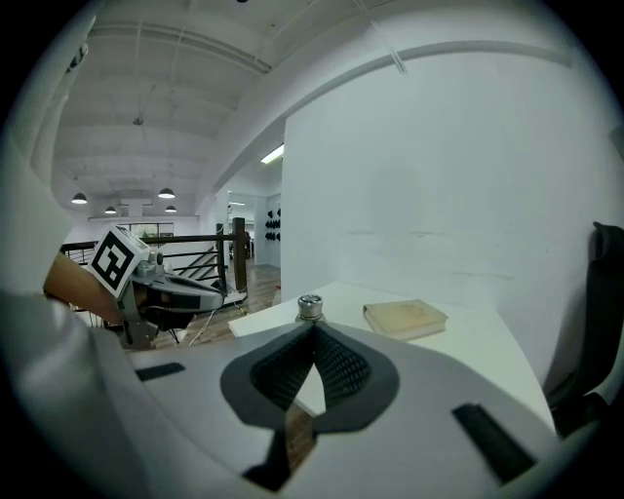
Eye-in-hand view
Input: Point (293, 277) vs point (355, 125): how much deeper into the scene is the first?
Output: The gap is 44.6 centimetres.
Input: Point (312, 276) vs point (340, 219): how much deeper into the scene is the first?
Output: The gap is 17.8 centimetres.
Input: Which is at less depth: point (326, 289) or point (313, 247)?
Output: Point (326, 289).
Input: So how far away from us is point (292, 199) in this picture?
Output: About 110.8 centimetres.
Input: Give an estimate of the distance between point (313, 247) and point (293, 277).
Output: Close to 32.9 centimetres.
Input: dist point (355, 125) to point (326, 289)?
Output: About 97.0 centimetres apart.
